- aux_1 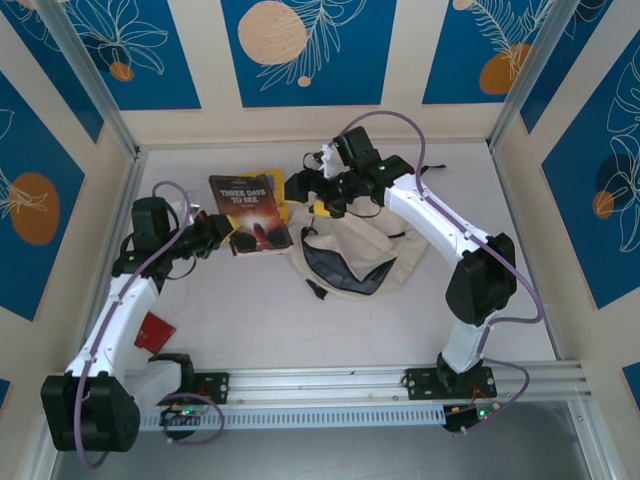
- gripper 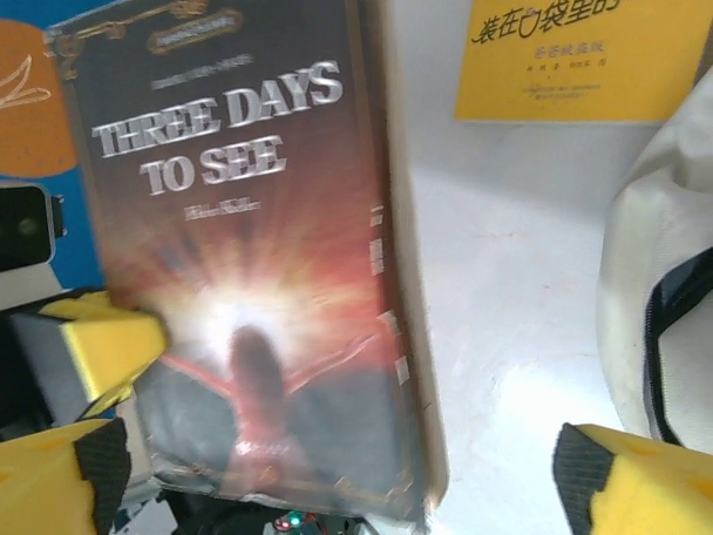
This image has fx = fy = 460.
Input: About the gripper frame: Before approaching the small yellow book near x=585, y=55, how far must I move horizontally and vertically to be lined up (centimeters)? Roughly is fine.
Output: For the TCP to aim directly at the small yellow book near x=585, y=55, the required in-plane correction is 13cm to the right and 7cm up.
